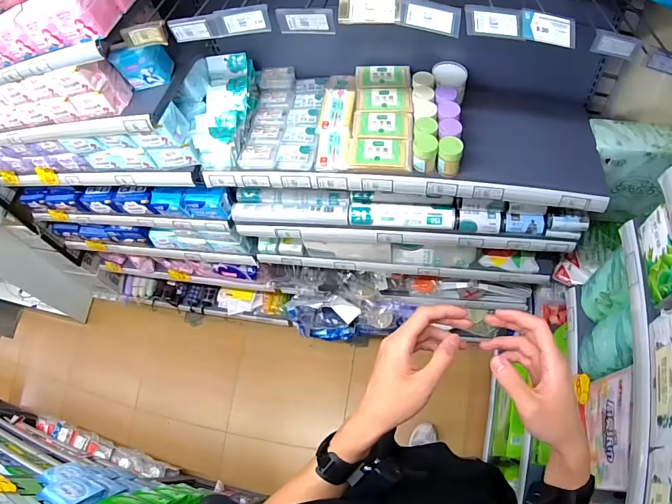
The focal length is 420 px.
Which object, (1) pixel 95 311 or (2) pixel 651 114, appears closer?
(2) pixel 651 114

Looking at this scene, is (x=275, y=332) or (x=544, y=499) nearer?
(x=544, y=499)

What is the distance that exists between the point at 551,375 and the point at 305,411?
152.0 centimetres

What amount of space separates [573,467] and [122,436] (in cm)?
180.7

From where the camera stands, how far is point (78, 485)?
675 millimetres

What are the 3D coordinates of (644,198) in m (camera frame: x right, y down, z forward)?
(0.812, -0.147, 0.870)

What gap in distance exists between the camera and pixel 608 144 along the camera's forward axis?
0.80 metres

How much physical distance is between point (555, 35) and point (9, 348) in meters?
2.87

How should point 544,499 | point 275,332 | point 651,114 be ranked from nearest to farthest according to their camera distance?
point 544,499 < point 651,114 < point 275,332

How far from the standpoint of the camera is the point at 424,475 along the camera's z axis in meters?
0.52

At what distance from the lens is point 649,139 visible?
746 mm

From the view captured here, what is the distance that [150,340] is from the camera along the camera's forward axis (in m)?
1.80

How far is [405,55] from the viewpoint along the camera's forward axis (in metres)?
0.87

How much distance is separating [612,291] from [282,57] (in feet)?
3.04

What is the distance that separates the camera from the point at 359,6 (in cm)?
47.7

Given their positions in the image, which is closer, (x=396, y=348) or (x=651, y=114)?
(x=396, y=348)

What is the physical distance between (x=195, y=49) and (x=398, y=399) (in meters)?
0.81

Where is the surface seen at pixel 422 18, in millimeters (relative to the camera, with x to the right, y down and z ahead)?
(111, -297, 463)

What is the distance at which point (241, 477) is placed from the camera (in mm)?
1482

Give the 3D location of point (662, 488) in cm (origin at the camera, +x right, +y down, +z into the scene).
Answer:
(48.3, 34.1, 39.3)

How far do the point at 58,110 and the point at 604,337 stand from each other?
1.27 meters

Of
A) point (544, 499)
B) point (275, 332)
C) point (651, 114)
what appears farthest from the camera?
point (275, 332)

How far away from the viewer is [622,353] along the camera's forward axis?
2.184 ft
